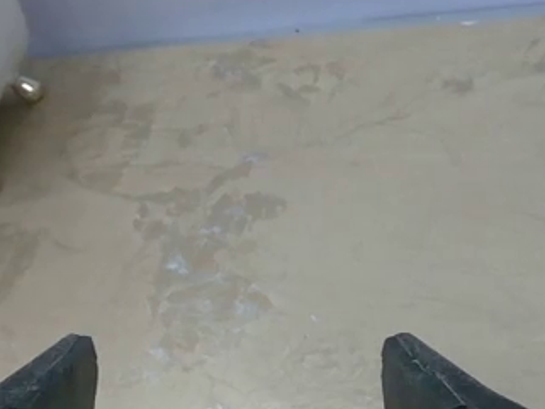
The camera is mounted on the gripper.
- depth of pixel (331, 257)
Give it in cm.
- 47.9cm
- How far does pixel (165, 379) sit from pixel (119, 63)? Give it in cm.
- 36.5cm
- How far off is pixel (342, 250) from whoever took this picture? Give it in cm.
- 48.0cm
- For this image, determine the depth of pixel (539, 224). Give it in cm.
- 43.9cm
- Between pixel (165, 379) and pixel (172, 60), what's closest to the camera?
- pixel (165, 379)
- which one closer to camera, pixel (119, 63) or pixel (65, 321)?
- pixel (65, 321)
